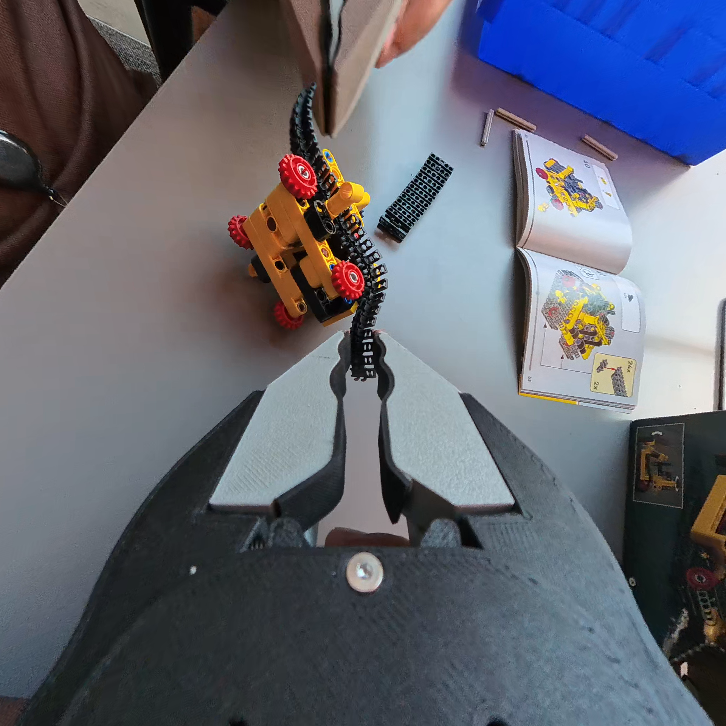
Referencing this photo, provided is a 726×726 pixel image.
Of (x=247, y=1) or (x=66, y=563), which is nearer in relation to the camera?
(x=66, y=563)

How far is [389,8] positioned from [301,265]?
0.12 meters

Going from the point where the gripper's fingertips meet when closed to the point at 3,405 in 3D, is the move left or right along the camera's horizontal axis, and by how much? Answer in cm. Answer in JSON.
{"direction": "left", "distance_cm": 16.9}

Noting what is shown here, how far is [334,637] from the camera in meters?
0.04

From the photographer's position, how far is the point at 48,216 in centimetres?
21.3

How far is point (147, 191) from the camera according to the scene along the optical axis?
0.599 feet

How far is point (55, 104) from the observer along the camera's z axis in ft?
0.66

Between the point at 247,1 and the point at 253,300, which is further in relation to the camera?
the point at 247,1

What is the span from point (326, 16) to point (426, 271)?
138mm

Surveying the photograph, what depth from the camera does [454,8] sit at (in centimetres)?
29.2

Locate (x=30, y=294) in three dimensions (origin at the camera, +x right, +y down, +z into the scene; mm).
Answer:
(-170, -35, 156)

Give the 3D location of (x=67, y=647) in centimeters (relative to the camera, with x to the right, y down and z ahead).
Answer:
(-4.4, 4.2, 4.5)

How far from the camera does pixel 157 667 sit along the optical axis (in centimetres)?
4.0

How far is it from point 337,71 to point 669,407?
0.33 metres

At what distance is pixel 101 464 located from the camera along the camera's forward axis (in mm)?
147

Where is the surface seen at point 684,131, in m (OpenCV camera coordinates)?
(0.313, -0.226, 0.296)

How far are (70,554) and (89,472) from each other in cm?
3.5

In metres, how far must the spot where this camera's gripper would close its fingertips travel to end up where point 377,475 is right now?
0.08

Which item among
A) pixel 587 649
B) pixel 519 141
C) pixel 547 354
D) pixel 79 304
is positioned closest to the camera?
pixel 587 649

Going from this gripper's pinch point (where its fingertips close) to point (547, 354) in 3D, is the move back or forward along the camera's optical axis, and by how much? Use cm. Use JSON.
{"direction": "forward", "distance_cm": 6.5}

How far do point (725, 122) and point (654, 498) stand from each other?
0.35 metres

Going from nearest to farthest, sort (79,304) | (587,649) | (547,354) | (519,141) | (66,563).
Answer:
1. (587,649)
2. (66,563)
3. (79,304)
4. (547,354)
5. (519,141)

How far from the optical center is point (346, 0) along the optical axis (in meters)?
0.14

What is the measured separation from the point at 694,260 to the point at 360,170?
1.091ft

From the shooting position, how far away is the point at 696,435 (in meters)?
0.18

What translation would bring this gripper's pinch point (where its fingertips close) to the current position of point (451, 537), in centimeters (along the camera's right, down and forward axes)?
(1.7, 4.7, -9.5)
